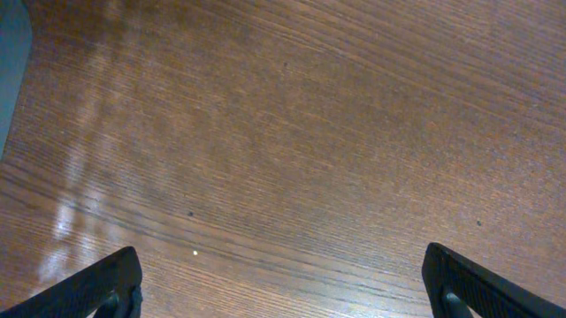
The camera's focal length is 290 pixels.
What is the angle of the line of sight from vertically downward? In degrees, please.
3
